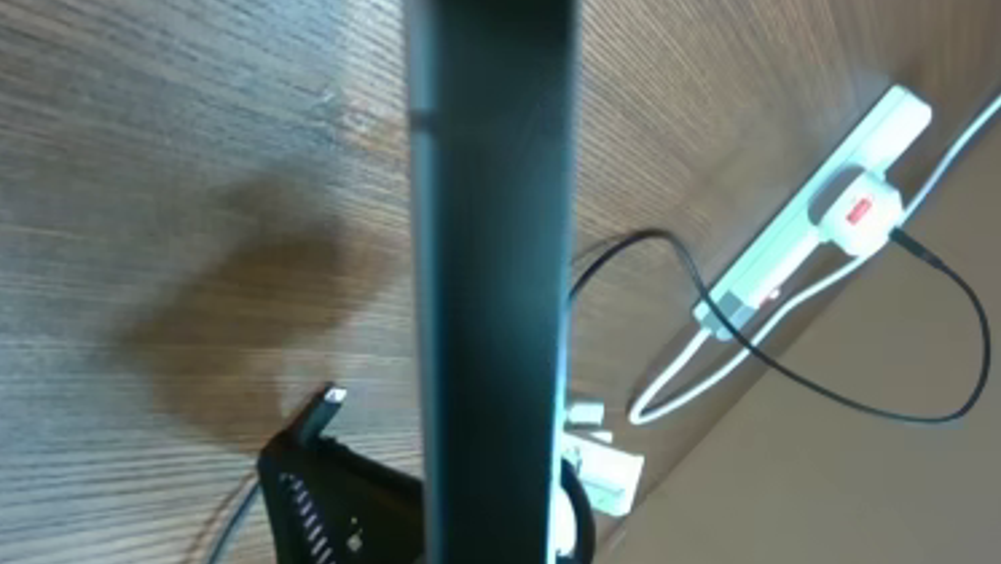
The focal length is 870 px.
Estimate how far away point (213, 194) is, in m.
0.227
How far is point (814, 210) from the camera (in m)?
0.580
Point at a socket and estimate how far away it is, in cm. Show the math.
Pixel: (900, 116)
Endpoints: (723, 310), (917, 98)
Size in the image = √((917 - 723)² + (310 - 98)²) = 287 px
True size ≈ 18.6 cm
Depth = focal length × true size / size in the image = 870 × 18.6 / 287 = 56.4 cm
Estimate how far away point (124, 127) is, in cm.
19.5
